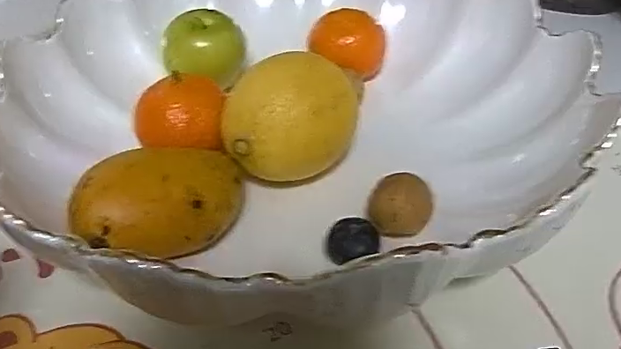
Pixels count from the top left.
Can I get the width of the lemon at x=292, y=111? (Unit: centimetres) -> About 5.6 cm
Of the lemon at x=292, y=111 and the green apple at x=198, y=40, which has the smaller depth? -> The lemon
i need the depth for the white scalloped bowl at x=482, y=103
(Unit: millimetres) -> About 280 mm
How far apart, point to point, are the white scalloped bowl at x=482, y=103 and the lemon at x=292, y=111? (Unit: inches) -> About 4.7 in
